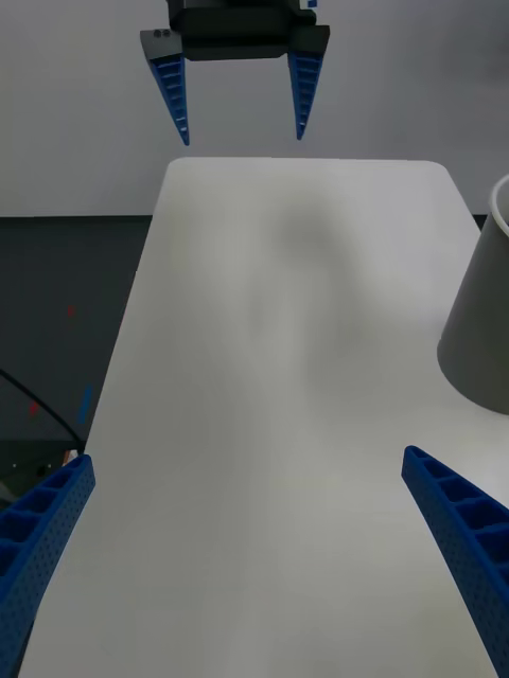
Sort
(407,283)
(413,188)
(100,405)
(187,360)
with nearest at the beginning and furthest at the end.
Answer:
(100,405) → (187,360) → (407,283) → (413,188)

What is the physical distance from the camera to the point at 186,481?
457mm

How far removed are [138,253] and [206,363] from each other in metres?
1.499

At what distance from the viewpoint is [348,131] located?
170.0cm

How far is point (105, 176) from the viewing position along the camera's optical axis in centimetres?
185.3

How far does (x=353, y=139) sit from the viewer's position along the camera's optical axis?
1.724 meters

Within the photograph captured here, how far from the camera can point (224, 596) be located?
1.274 feet

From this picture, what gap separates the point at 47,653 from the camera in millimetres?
356

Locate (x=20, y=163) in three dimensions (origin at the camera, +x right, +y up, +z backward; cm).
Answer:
(-100.6, 78.7, -180.9)

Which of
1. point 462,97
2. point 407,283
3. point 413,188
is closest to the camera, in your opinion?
point 407,283

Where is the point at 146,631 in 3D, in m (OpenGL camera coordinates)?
(-0.092, -0.259, -0.369)

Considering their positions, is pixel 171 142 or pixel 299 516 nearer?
pixel 299 516

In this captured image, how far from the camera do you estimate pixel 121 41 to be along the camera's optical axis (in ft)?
4.777

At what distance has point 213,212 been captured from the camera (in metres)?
0.782

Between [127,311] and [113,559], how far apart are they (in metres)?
0.335

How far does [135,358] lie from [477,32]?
1.688 m

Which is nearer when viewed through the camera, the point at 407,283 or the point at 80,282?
the point at 407,283

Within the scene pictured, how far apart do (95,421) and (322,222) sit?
1.723 feet

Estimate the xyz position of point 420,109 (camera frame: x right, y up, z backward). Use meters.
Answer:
(0.672, 0.922, -1.628)

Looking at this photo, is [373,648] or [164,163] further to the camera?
[164,163]

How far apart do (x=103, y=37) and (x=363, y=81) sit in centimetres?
95.1

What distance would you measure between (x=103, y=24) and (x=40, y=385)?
1271 millimetres

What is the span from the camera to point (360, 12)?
4.556 feet
